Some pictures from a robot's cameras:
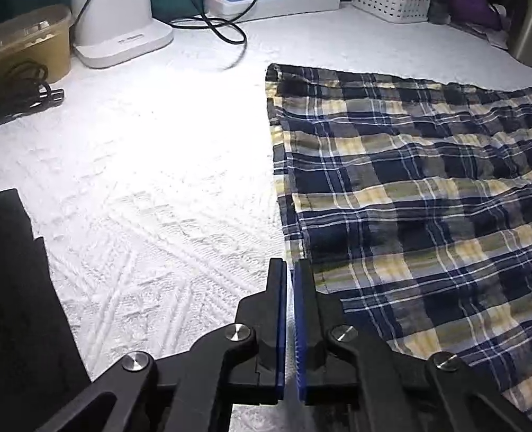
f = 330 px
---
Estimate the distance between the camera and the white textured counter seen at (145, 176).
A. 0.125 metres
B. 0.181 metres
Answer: B
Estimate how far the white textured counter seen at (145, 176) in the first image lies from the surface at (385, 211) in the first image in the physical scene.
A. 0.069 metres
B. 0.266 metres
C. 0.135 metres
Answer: C
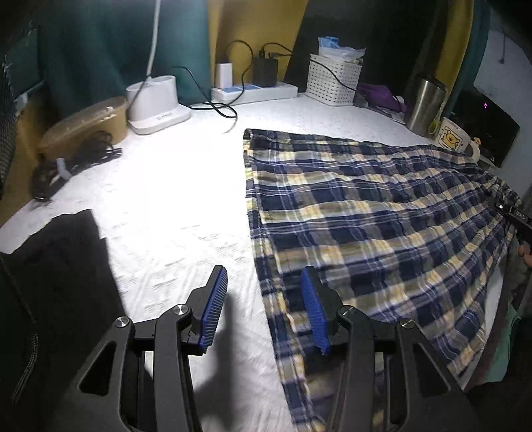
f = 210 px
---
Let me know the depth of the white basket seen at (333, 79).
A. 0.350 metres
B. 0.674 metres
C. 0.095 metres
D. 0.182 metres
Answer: A
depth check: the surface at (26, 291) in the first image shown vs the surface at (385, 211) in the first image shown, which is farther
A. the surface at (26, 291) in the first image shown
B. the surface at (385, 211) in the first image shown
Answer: B
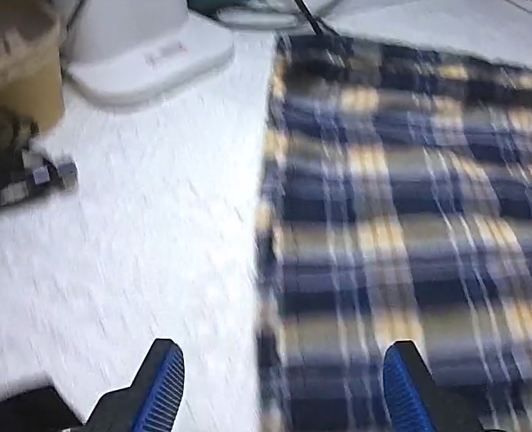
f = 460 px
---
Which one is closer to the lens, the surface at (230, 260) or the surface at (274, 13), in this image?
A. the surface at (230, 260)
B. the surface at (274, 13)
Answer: A
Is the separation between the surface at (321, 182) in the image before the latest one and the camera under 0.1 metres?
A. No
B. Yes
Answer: A
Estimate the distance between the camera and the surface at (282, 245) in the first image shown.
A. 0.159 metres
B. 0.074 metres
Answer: A
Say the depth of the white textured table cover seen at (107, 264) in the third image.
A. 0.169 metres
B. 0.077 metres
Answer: A
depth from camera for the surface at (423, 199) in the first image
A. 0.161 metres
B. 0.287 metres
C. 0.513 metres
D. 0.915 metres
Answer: A
